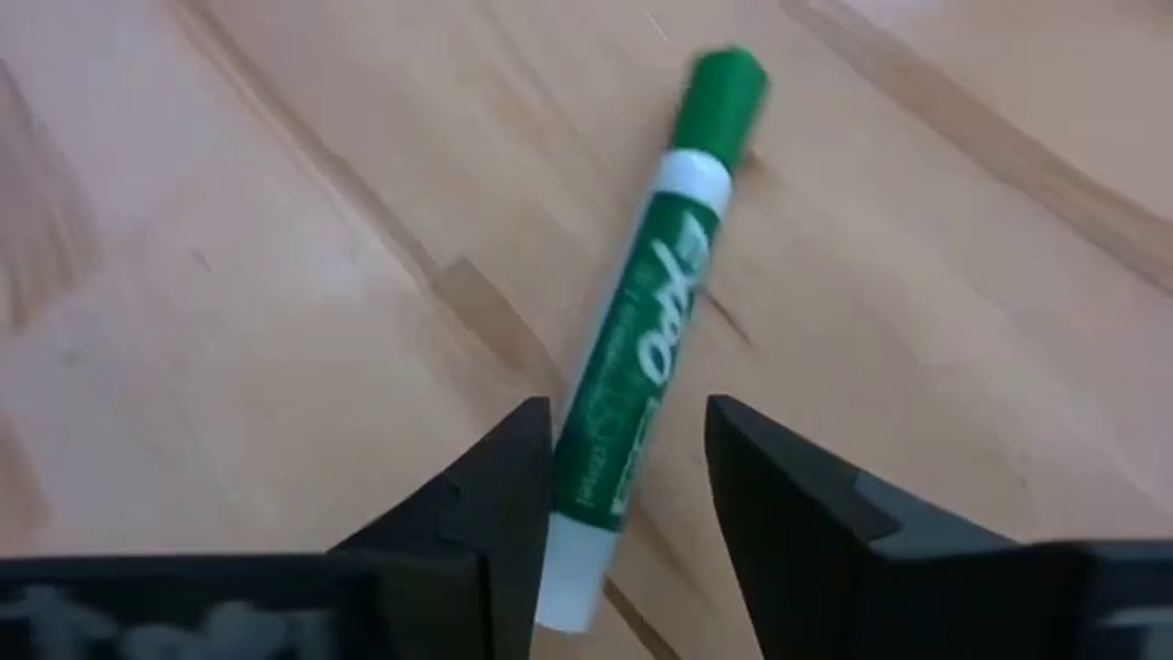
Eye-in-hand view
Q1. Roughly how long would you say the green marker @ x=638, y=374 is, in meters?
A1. It measures roughly 0.118 m.

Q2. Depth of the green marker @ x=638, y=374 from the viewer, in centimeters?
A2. 10.8 cm from the camera.

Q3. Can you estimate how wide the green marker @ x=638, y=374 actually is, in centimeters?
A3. About 1.6 cm across.

